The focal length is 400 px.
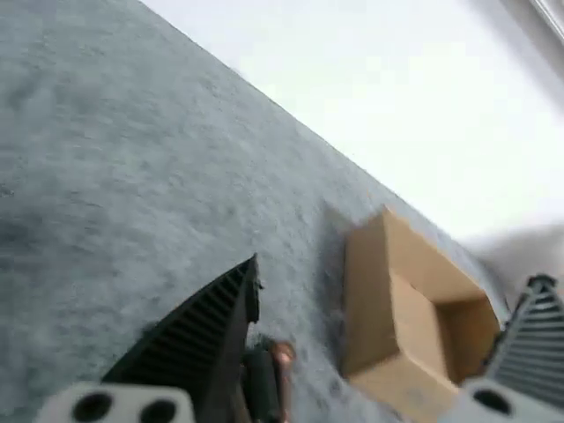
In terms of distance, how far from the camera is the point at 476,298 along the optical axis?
0.404 metres

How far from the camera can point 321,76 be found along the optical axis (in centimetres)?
43.2

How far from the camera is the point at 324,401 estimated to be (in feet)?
0.815

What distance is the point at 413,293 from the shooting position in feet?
1.327

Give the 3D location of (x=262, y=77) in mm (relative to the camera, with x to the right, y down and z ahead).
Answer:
(-22, -148, 434)

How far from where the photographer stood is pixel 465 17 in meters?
0.389

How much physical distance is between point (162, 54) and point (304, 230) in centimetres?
20.1

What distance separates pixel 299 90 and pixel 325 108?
38 millimetres

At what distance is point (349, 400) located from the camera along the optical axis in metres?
0.263

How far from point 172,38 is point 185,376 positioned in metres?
0.369

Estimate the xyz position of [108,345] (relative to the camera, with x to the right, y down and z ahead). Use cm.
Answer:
(-8.0, 6.1, 18.4)

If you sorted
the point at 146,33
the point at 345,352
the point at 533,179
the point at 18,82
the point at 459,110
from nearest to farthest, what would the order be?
the point at 18,82 < the point at 345,352 < the point at 146,33 < the point at 459,110 < the point at 533,179

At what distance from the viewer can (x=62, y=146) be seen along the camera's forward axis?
230 millimetres

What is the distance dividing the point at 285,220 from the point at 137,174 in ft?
0.415

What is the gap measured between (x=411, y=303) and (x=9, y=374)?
1.089ft

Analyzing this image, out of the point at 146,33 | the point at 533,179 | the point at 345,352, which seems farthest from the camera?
the point at 533,179

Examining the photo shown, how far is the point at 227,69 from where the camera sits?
0.420 metres

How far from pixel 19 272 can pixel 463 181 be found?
49.5cm

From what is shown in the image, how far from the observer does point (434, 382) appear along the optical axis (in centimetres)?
25.3

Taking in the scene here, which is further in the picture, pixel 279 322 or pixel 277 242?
pixel 277 242

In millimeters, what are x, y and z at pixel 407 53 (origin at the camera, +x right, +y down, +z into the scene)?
(130, -165, 414)

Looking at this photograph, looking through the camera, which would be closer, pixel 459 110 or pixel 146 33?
pixel 146 33

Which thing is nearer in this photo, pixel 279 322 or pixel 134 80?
pixel 279 322
